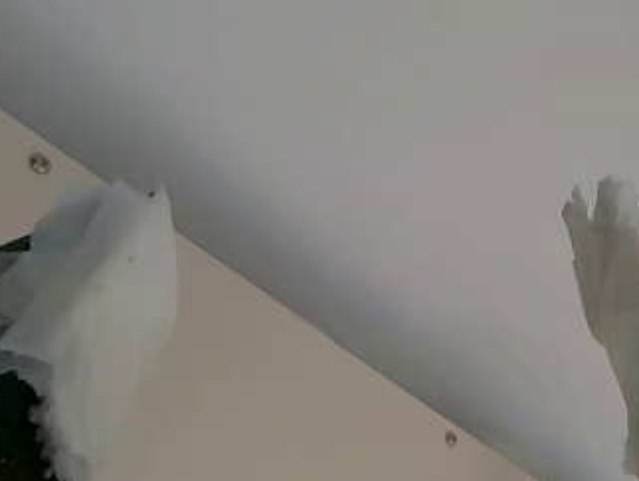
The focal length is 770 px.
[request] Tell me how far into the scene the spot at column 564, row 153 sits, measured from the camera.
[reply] 53.8 cm
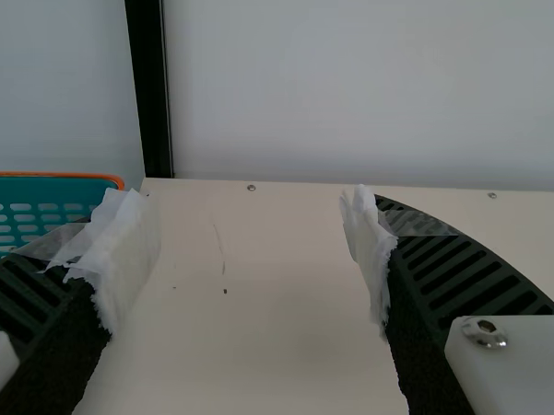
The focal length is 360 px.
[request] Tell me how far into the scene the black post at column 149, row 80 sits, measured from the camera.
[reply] 49.0 cm
